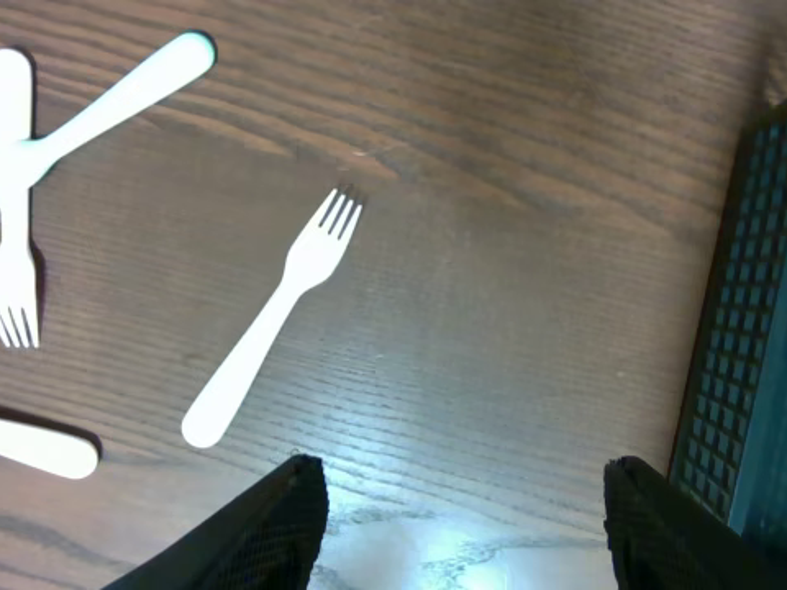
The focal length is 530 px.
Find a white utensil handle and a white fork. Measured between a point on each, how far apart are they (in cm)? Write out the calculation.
White utensil handle: at (215, 407), depth ≈ 29.5 cm
White fork: at (317, 251), depth ≈ 29.4 cm
Difference in the image plane ≈ 10.4 cm
Depth difference = 29.5 - 29.4 = 0.1 cm
Straight-line distance = √(difference in the image plane² + depth difference²) = √(10.4² + 0.1²) = 10.4 cm
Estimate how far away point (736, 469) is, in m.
0.23
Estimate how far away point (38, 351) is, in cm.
29.1
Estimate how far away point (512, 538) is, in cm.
30.9
